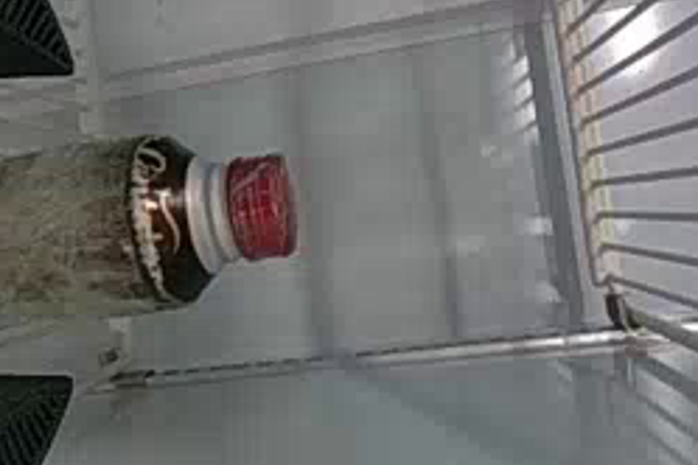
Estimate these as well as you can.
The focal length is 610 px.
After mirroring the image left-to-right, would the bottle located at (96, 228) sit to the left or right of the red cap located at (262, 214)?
right
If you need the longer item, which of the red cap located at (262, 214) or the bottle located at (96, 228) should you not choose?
the red cap
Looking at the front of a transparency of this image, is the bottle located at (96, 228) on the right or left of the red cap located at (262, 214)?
left
